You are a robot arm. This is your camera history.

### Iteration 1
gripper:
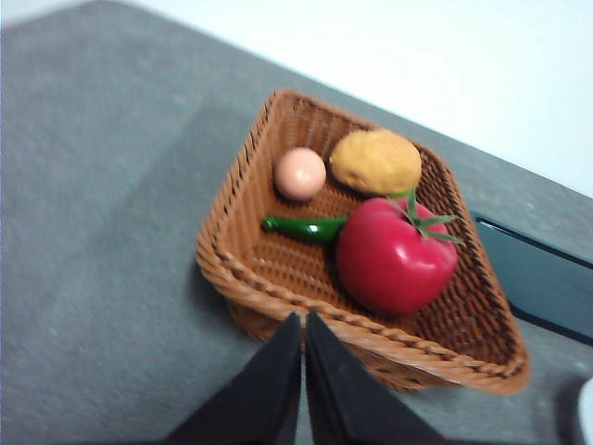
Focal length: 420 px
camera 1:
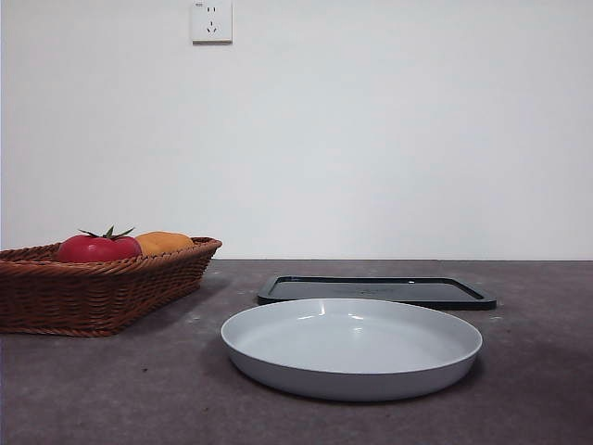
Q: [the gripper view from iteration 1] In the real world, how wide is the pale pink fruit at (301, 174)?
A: Around 0.045 m.

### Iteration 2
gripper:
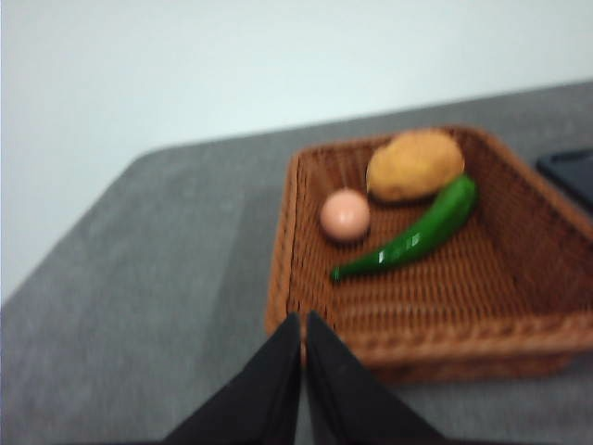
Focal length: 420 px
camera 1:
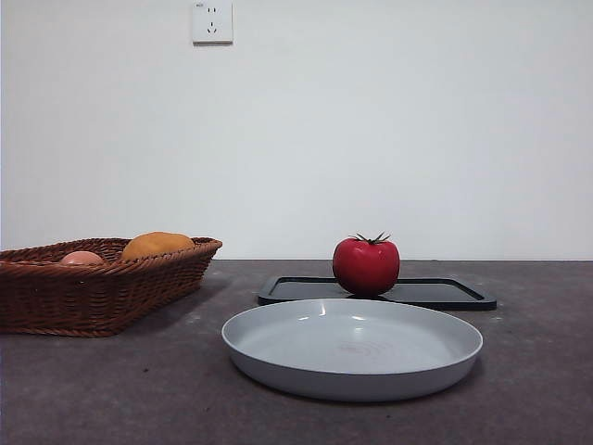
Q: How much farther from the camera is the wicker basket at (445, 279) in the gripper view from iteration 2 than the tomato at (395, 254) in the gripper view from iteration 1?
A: 0.062 m.
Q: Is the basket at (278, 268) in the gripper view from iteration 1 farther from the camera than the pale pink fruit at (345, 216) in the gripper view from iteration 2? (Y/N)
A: N.
